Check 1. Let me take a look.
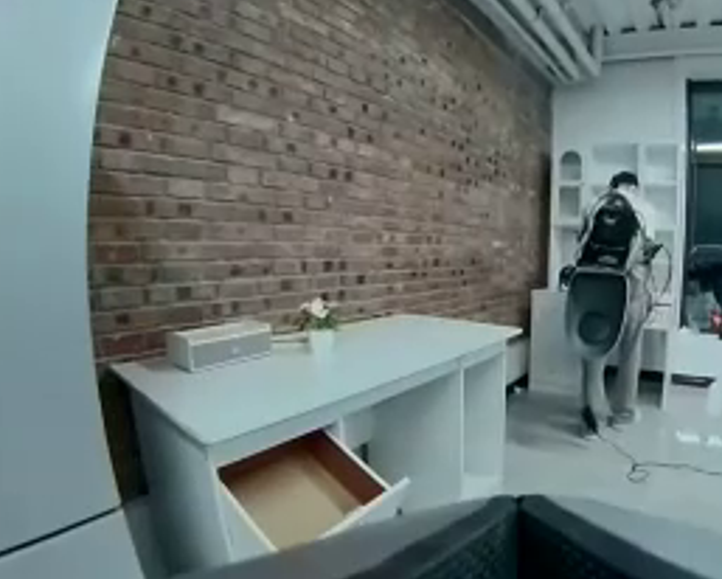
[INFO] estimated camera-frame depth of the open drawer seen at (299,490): 0.9 m
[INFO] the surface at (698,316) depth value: 2.6 m
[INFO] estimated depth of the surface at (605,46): 2.7 m
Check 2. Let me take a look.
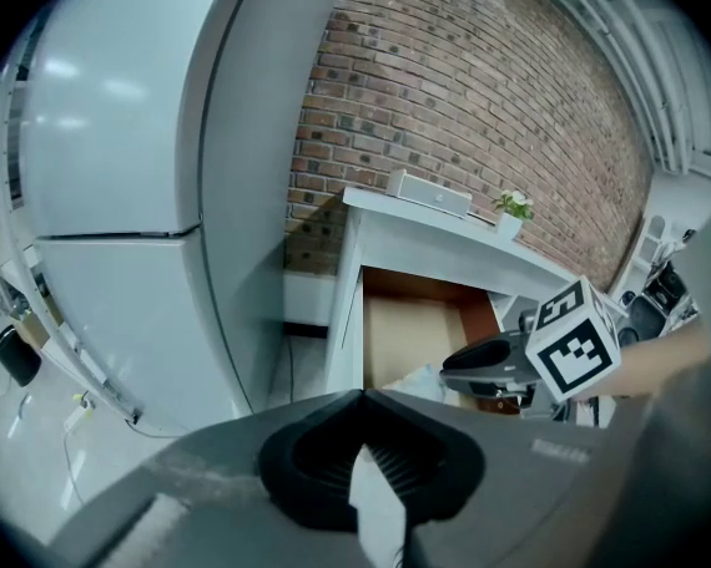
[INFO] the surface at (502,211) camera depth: 0.5 m
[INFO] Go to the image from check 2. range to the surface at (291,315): 0.9 m
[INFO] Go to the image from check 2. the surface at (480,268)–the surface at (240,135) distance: 0.4 m
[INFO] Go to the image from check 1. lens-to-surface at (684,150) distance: 2.3 m
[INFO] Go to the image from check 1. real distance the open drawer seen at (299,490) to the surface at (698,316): 3.3 m
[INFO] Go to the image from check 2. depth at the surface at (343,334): 0.3 m
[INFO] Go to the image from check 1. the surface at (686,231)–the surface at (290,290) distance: 3.0 m
